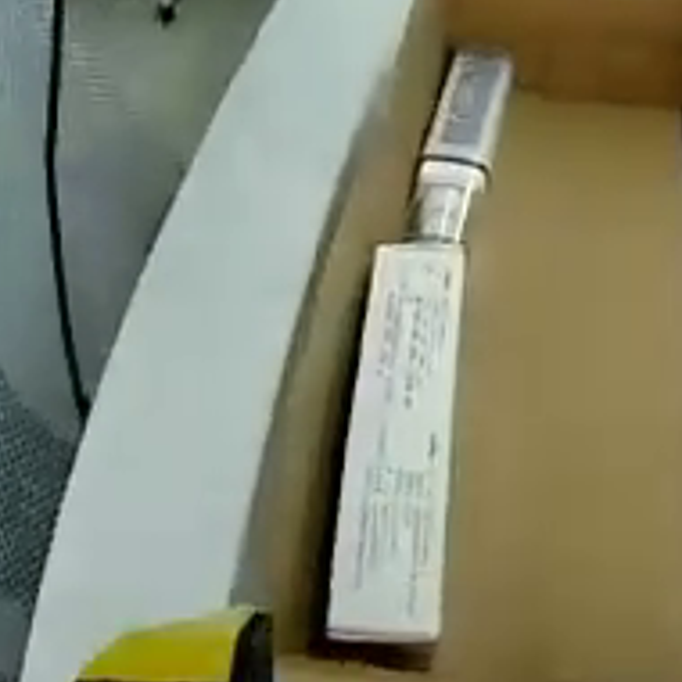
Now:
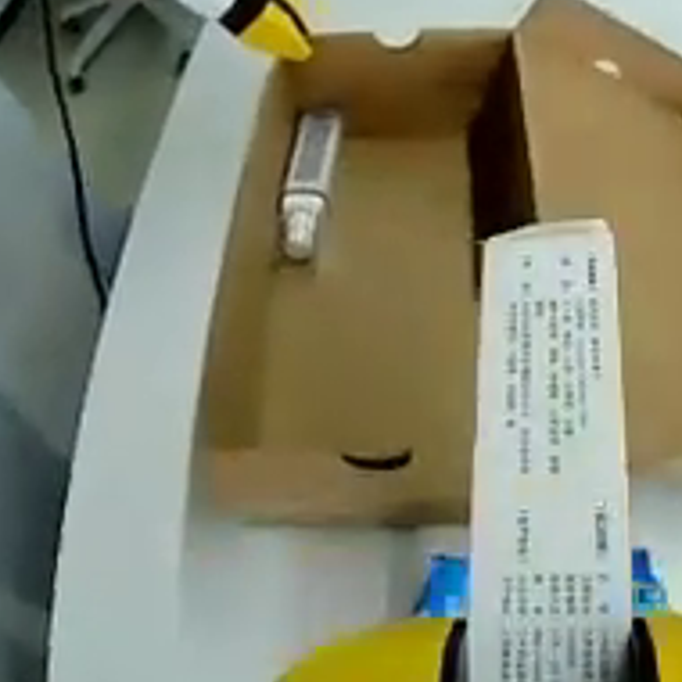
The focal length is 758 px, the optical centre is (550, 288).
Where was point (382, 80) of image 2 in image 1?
[582, 18]
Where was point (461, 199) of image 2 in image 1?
[679, 200]
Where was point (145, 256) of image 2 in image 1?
[208, 223]
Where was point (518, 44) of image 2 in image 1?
out of view
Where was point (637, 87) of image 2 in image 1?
out of view
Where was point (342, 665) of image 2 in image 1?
on the gripper
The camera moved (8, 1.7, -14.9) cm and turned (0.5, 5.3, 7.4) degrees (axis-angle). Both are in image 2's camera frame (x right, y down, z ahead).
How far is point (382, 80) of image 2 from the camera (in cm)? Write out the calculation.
In image 1: (582, 18)
Lens distortion: too large to triangulate
Depth ≈ 48.5 cm
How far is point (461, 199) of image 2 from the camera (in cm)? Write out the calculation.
In image 1: (679, 200)
Lens distortion: small
With the camera's turn undone = (679, 200) rotated by (-0.5, -5.3, -7.4) degrees = (596, 196)
Disparity in x = 596 - 461 = 135 px
Pixels from centre = 596 - 550 = 46 px
Depth = (focal length * move right - pixels from centre * move ahead) / disparity = (758 * 8 - 46 * (-14.9)) / 135 = (6064 - (-685.4)) / 135 = 6749.4 / 135 = 50.0 cm
